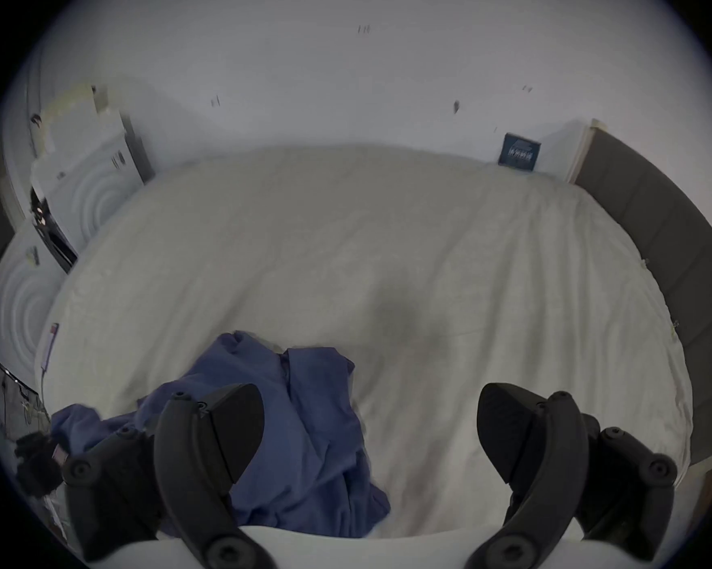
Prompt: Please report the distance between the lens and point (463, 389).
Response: It's about 22.7 cm away.

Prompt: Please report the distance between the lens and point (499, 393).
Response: It's about 7.8 cm away.

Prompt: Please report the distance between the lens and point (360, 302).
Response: It's about 30.7 cm away.

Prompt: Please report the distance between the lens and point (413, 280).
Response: It's about 32.4 cm away.

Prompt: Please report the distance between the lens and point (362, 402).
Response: It's about 22.9 cm away.

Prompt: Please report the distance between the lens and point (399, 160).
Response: It's about 62.4 cm away.

